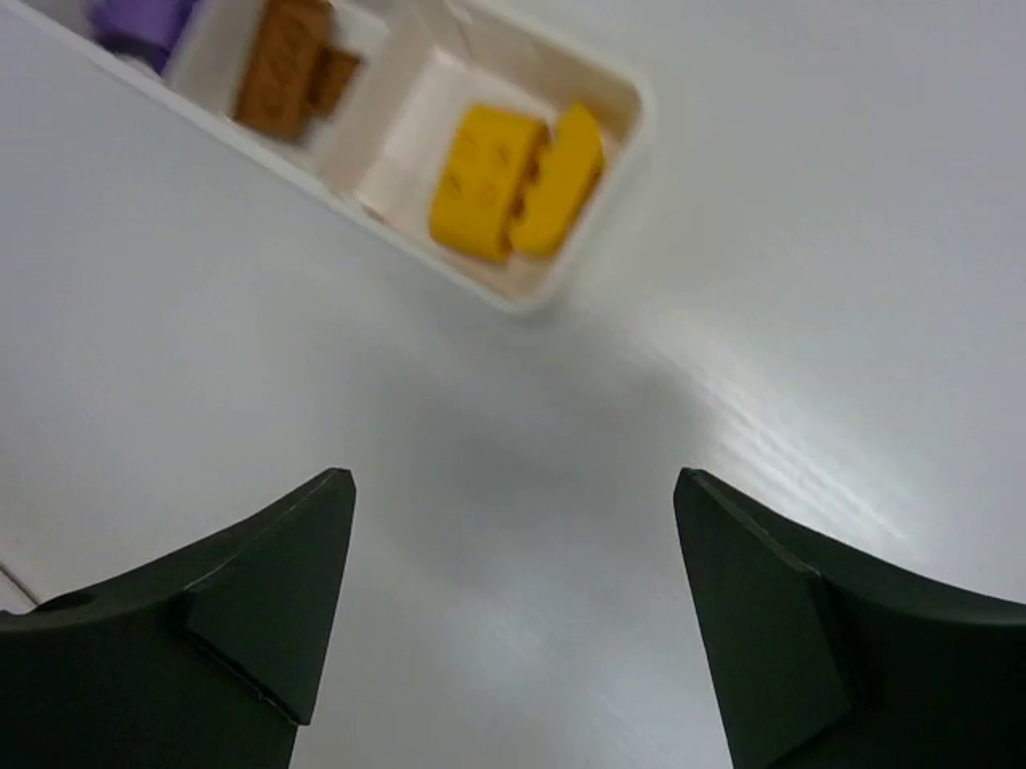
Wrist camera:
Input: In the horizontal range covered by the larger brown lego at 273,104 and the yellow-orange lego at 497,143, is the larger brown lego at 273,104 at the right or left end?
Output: left
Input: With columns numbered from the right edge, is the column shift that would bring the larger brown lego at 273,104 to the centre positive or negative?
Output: negative
